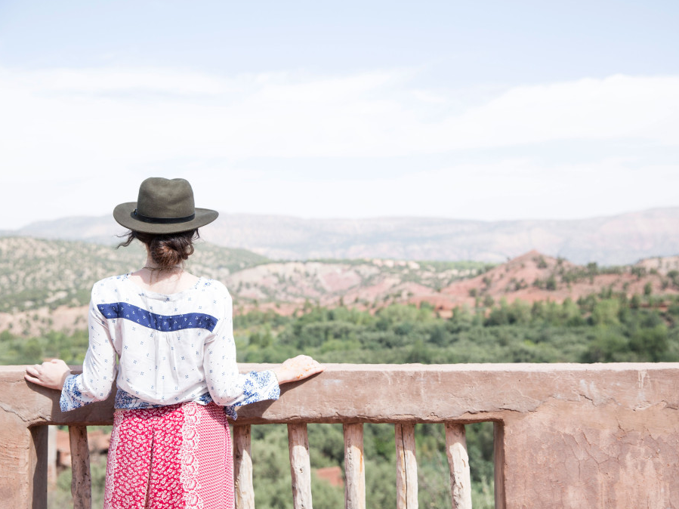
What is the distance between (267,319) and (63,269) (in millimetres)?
21069

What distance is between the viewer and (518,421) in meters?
2.27

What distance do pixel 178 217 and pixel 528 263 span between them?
192 ft

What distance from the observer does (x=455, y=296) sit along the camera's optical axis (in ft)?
184

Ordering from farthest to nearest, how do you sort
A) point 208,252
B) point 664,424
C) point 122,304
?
point 208,252 → point 664,424 → point 122,304

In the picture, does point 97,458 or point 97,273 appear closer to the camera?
point 97,458

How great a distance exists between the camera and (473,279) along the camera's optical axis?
59.4 metres

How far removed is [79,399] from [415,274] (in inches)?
2816

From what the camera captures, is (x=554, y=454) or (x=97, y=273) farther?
(x=97, y=273)

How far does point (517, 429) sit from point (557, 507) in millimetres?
331

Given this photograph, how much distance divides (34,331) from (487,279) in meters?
38.3

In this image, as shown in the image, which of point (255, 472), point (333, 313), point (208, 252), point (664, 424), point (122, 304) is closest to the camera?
point (122, 304)

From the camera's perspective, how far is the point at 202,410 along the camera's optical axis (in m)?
1.94

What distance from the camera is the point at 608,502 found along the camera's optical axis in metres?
2.25

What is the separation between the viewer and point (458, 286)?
59.2m

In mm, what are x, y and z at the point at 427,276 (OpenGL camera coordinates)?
(10620, -2686, -72030)

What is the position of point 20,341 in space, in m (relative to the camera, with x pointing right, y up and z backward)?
(-20.00, -5.48, -38.23)

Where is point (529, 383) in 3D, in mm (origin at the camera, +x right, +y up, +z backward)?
(717, -485, -2250)

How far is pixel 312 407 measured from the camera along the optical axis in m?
2.30

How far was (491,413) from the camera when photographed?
227 cm

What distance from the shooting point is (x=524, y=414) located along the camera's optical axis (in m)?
2.27

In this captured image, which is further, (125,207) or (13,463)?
(13,463)

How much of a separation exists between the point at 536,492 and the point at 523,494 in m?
0.05
